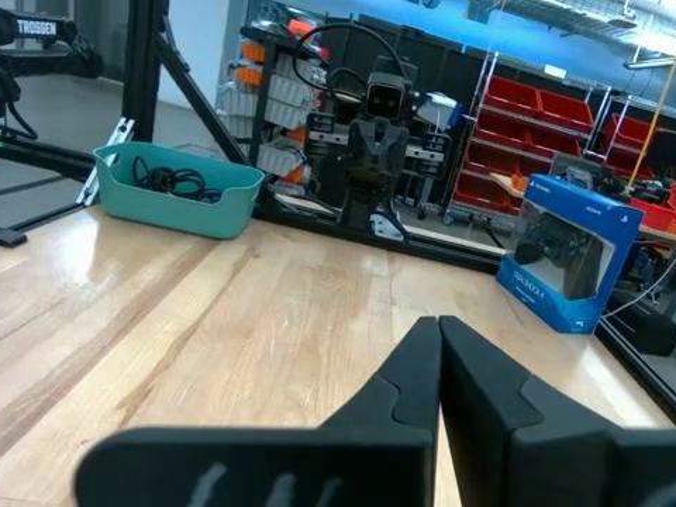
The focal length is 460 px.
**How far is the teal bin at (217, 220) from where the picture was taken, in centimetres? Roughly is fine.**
approx. 58 centimetres

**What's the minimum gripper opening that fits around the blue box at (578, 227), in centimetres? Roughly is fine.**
approx. 16 centimetres

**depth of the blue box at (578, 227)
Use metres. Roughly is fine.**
approx. 0.59 metres

